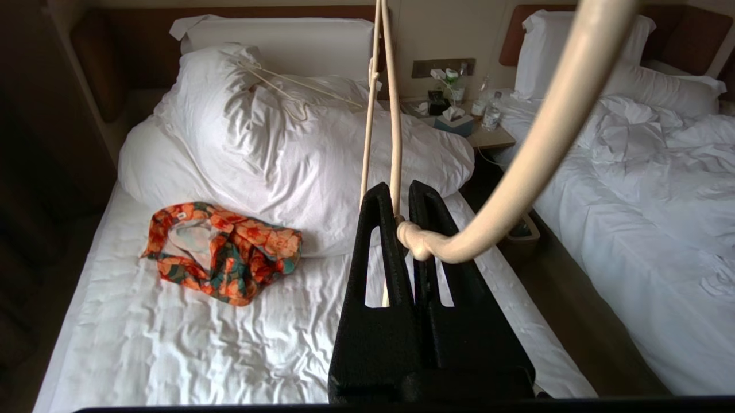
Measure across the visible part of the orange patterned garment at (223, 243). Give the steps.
True span ≈ 22.3 cm
Edge pixels: (208, 294), (233, 213)
Span in pixels = √((233 − 208)² + (294 − 213)²) = 85 px
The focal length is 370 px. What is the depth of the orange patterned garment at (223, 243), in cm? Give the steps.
Depth = focal length × true span ÷ span in pixels = 370 × 22.3 ÷ 85 = 97.1 cm
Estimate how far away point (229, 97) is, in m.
0.952
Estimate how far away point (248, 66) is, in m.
1.037
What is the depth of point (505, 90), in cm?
213.8
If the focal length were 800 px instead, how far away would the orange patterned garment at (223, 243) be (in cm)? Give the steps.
Depth = focal length × true span ÷ span in pixels = 800 × 22.3 ÷ 85 = 209.9 cm
